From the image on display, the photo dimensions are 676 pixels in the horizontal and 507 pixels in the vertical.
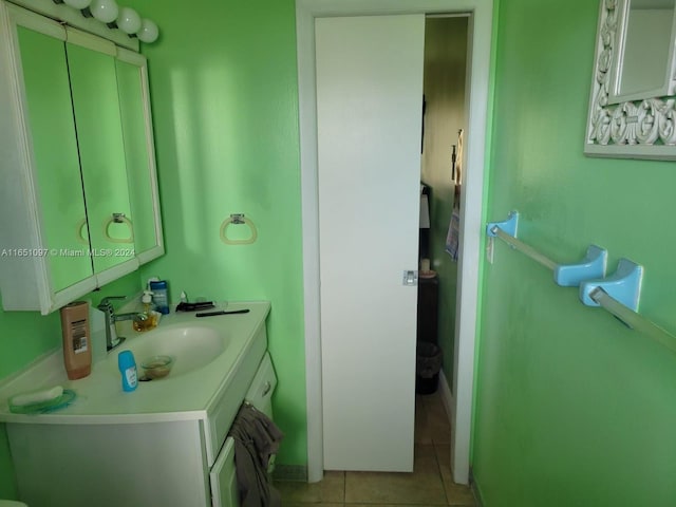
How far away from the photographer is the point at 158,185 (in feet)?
6.53

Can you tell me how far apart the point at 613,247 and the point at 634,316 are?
9.3 inches

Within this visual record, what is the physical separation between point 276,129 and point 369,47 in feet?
1.65

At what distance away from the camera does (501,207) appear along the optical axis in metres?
1.74

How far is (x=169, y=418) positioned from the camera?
123 centimetres

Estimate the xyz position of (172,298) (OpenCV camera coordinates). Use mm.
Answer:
(-758, 206, 2098)

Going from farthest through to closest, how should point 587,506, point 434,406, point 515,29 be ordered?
point 434,406
point 515,29
point 587,506

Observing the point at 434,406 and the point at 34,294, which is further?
the point at 434,406

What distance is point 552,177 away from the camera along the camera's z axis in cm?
125

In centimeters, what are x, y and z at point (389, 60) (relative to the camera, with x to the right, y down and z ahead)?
(21, -79, 187)

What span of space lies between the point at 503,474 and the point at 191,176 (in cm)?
173

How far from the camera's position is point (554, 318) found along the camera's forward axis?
1245 millimetres

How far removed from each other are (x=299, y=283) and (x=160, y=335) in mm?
614

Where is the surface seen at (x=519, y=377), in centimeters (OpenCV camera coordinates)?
(61, 42, 153)

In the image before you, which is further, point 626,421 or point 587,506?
point 587,506

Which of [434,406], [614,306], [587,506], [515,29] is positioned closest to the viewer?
[614,306]

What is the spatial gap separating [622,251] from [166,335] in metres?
1.57

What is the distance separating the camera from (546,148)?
130cm

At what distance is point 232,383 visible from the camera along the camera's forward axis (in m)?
1.52

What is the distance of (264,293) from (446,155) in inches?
56.9

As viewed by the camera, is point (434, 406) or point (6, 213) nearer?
point (6, 213)

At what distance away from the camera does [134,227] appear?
5.74 feet

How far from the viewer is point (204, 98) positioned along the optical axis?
1.90m
